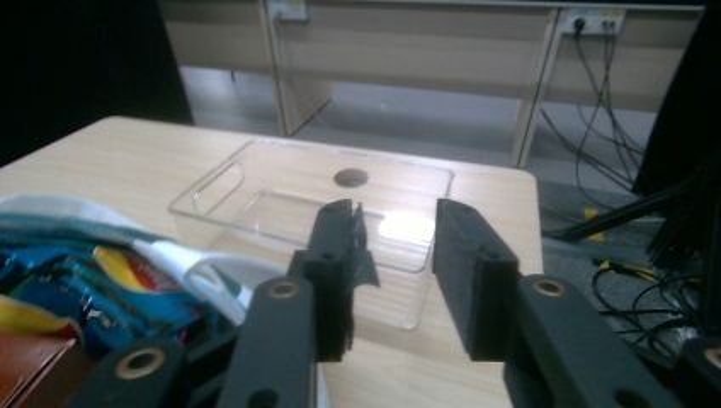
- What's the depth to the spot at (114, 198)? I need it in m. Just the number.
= 0.51
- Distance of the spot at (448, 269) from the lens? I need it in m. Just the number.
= 0.09
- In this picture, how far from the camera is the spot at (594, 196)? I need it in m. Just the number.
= 1.52
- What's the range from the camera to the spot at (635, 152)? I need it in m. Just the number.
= 1.72
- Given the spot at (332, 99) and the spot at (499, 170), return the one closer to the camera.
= spot at (499, 170)
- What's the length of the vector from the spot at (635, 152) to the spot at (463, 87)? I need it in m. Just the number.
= 0.90
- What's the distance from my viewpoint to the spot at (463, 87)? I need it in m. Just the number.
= 1.56
